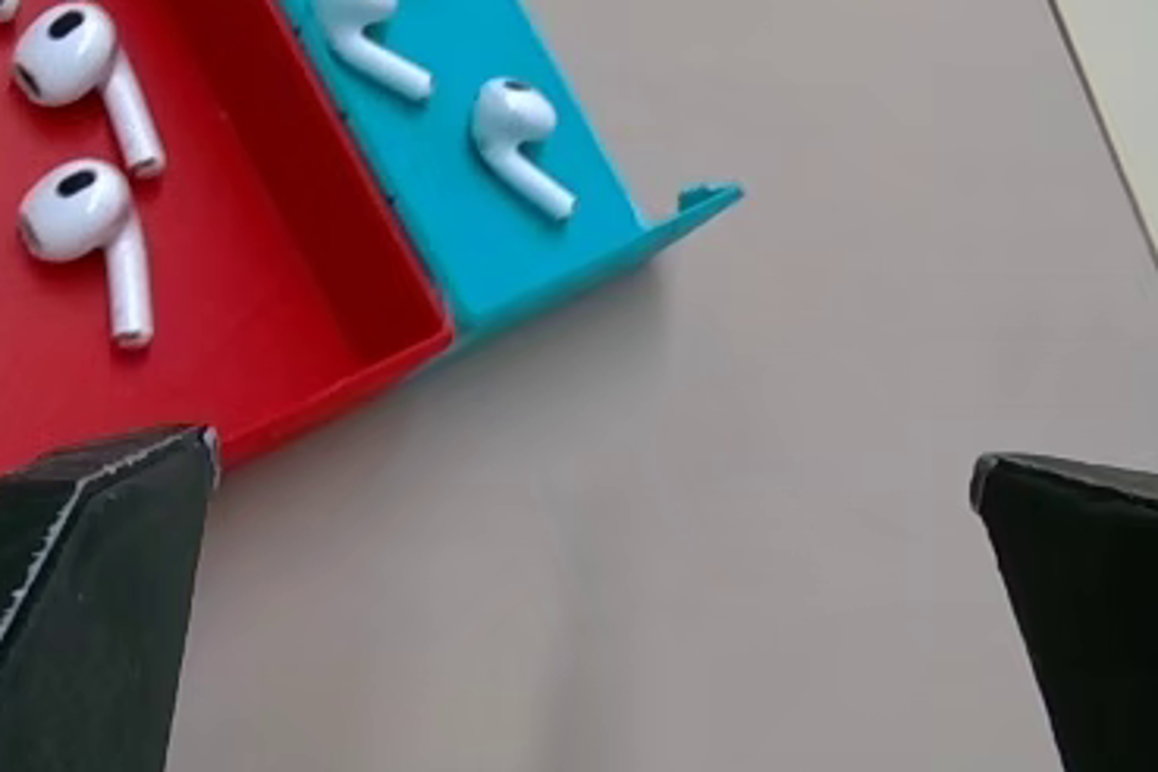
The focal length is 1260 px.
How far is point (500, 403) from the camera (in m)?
0.233
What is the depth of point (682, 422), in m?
0.252
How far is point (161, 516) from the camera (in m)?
0.088
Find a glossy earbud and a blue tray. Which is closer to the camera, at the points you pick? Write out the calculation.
Glossy earbud: at (80, 211), depth ≈ 19.3 cm
Blue tray: at (500, 258), depth ≈ 24.2 cm
Comparison: 19.3 < 24.2
Closer to the camera: glossy earbud
